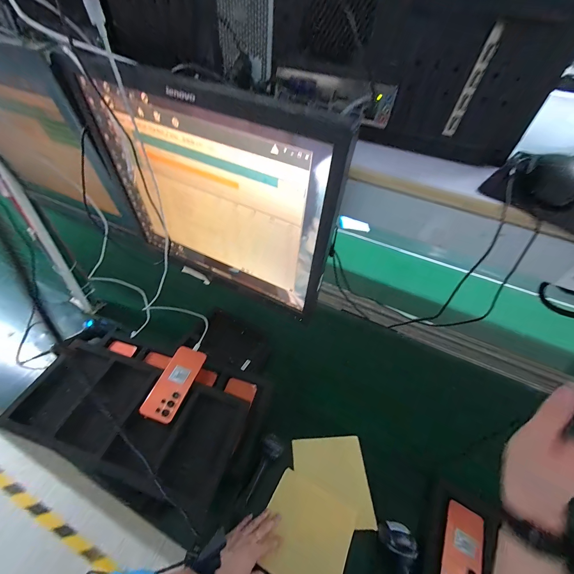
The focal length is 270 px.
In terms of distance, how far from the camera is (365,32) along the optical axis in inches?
11.96

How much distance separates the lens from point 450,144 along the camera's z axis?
0.338 m

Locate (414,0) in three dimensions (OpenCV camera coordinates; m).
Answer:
(0.127, -0.286, 0.272)

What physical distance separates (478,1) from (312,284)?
33.8cm

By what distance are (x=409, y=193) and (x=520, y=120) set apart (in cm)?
13.6

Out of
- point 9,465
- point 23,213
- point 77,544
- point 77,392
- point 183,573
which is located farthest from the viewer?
point 9,465

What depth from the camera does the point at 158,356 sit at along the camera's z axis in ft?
2.422

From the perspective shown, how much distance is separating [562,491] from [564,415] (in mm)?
78

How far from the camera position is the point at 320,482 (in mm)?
666

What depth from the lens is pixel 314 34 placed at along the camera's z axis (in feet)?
1.042

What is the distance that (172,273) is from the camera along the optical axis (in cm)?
86.3

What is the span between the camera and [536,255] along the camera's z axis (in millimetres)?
282

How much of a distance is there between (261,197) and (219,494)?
591 millimetres

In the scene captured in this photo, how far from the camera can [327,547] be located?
592 mm

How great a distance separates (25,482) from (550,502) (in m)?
1.789

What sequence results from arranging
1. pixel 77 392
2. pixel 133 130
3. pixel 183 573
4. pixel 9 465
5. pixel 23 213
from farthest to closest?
pixel 9 465, pixel 23 213, pixel 77 392, pixel 183 573, pixel 133 130

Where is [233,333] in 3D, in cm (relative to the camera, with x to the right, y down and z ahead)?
(-16.5, 14.2, 83.8)

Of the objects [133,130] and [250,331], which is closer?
[133,130]

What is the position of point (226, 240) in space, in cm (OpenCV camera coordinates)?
(-9.4, -7.3, 42.5)

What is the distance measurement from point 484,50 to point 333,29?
16.2 cm

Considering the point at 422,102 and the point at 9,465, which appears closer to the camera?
the point at 422,102

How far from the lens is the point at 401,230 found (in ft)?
1.107

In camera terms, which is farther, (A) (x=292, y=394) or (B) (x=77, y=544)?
(B) (x=77, y=544)
